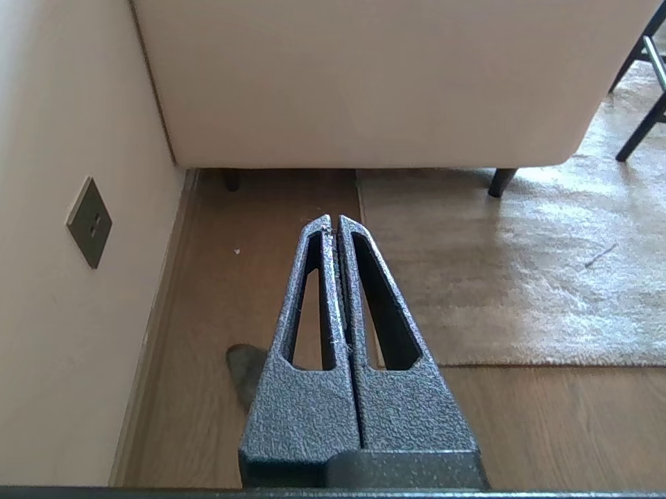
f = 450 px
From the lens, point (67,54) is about 0.48 meters away.
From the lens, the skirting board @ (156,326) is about 0.79 meters away.
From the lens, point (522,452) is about 0.75 meters away.
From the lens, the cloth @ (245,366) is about 0.81 meters away.
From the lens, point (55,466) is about 0.46 meters away.
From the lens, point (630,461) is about 0.76 meters away.
